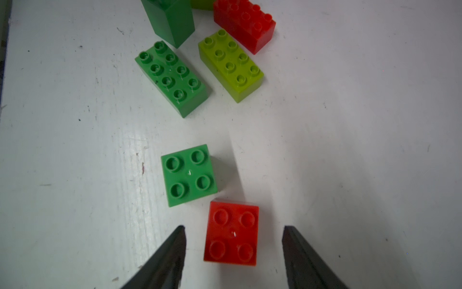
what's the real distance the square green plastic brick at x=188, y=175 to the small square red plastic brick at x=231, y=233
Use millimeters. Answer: 48
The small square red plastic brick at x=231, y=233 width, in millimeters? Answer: 35
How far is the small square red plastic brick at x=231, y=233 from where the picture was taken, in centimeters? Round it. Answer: 11
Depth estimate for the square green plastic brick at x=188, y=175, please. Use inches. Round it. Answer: 4
